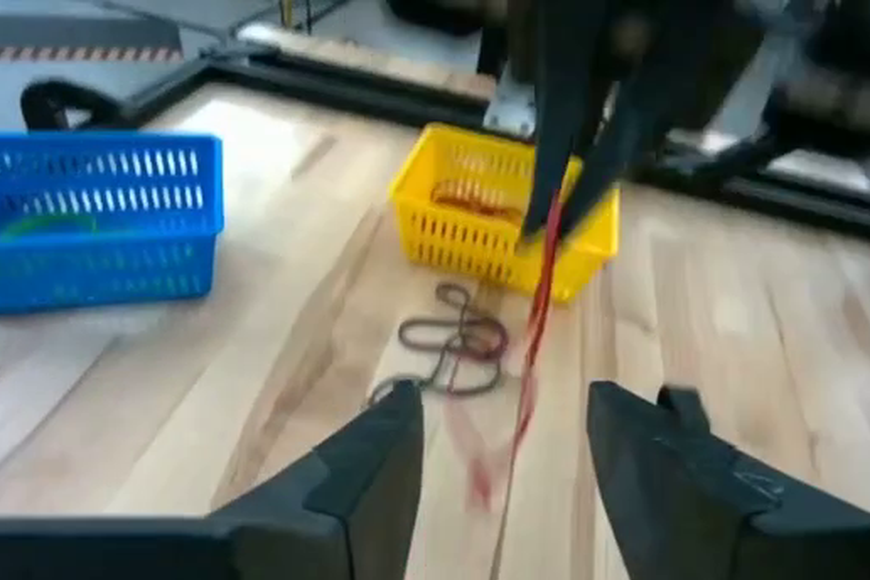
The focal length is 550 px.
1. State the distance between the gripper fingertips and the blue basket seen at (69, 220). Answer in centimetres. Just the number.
37.2
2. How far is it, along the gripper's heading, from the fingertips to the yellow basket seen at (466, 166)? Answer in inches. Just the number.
14.1
